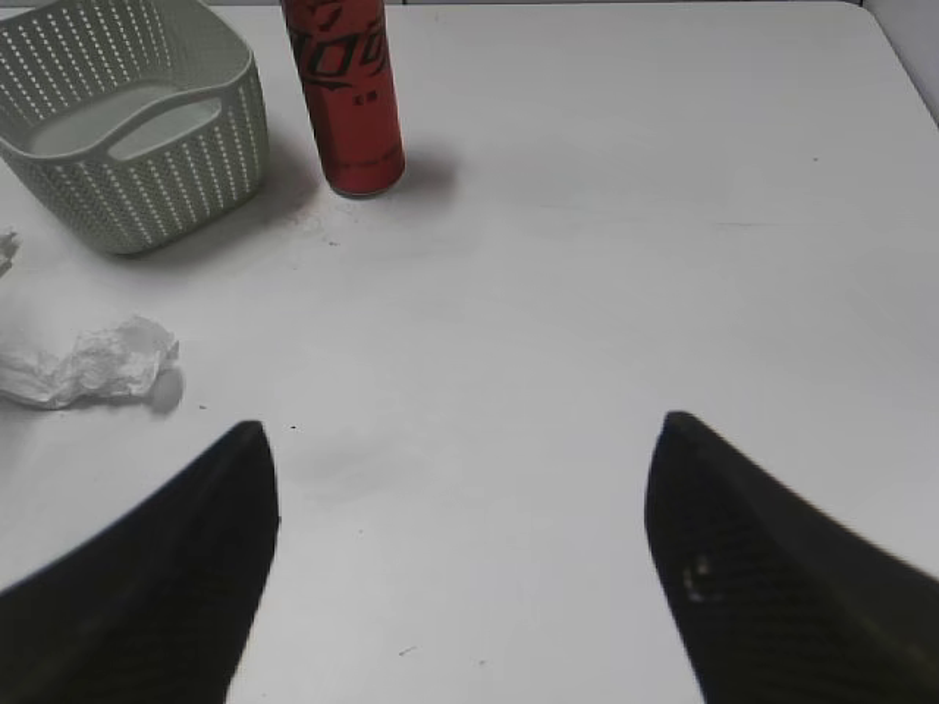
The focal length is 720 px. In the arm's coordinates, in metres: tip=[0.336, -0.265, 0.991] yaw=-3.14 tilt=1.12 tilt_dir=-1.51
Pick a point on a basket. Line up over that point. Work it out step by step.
Basket: at (135, 125)
Where the gripper would land: below the image
Error right in the image ~ -0.182 m
Error up in the image ~ 0.270 m
Image right, in the arm's axes = (cos(yaw), sin(yaw)) = (cos(-3.14), sin(-3.14)) = (-1.000, -0.002)
Image up, in the arm's axes = (-sin(yaw), cos(yaw)) = (0.002, -1.000)
Move = error right * image right + error up * image up = -0.182 * (-1.000, -0.002) + 0.270 * (0.002, -1.000) = (0.183, -0.270) m
Goal = tip + move = (0.336, -0.265) + (0.183, -0.270) = (0.519, -0.535) m
Length of the move = sqrt(0.183**2 + (-0.270)**2) = 0.326 m
Already lined up (within 0.02 m)? 0.326 >= 0.02, so no
